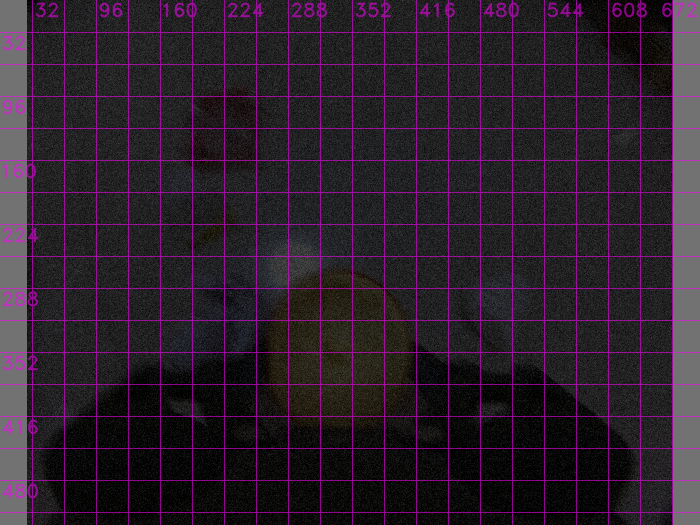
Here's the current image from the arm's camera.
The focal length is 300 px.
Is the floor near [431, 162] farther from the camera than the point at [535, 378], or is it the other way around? the floor near [431, 162]
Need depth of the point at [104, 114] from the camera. 234 millimeters
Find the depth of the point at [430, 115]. 242 millimeters
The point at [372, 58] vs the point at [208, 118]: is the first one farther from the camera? yes
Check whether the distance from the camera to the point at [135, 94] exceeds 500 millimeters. no
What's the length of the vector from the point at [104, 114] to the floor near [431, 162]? 364 millimeters
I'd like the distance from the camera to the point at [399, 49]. 267 millimeters
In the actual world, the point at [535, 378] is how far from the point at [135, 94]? 418 millimeters
